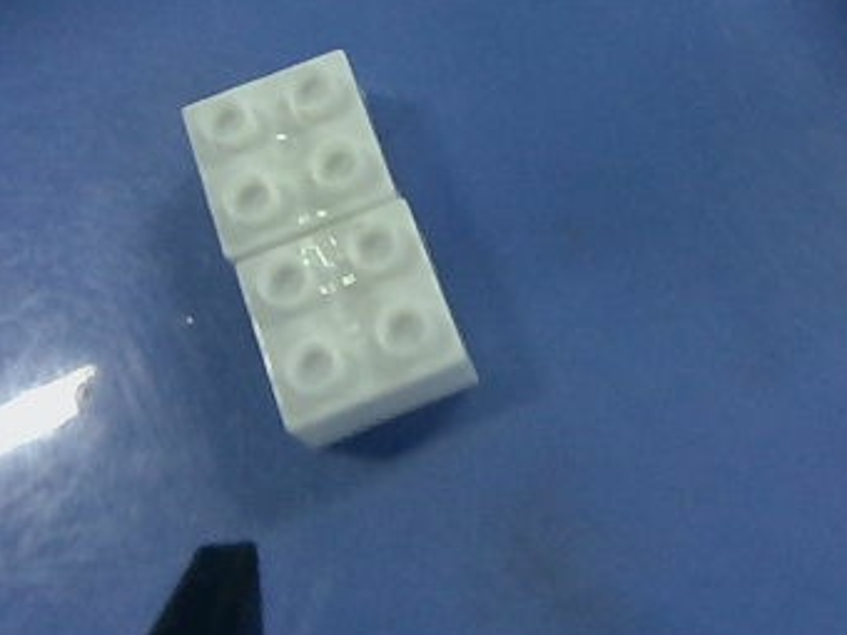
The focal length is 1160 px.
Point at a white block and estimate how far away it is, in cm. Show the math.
Pixel: (352, 322)
Endpoints: (313, 231), (387, 416)
Span in the image = √((387 − 313)² + (416 − 231)²) = 199 px
Actual span ≈ 3.4 cm
Depth = focal length × actual span / span in the image = 1160 × 3.4 / 199 = 19.8 cm
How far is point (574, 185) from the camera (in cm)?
22.5
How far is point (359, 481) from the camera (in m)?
0.21
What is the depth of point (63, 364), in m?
0.22
